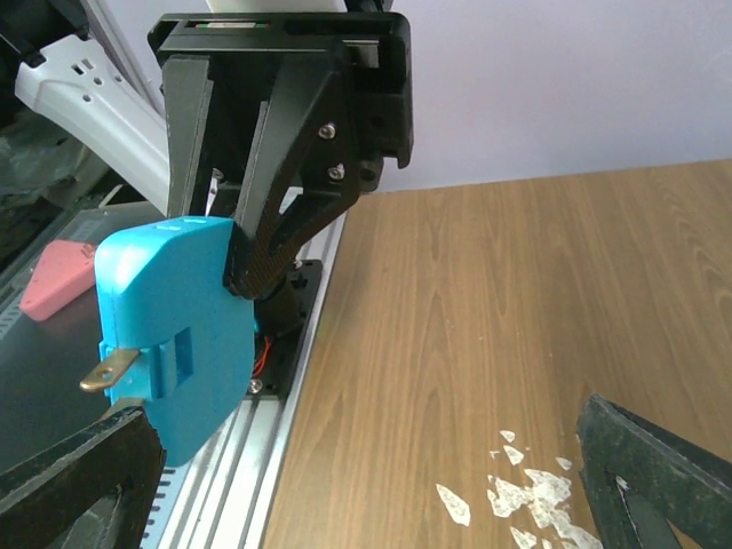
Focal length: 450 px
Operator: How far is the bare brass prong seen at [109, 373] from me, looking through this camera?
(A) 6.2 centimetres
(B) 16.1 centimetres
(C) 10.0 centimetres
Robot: (C)
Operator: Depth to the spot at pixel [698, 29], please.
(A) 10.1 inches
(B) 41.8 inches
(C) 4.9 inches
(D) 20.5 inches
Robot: (D)
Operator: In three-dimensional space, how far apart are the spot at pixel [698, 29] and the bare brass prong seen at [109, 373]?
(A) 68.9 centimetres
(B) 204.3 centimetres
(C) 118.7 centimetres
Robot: (A)
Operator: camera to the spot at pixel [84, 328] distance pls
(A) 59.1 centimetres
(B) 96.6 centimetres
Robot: (A)
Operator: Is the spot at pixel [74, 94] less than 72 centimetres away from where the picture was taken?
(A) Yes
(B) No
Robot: (A)
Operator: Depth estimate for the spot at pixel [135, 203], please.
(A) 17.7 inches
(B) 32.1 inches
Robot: (B)
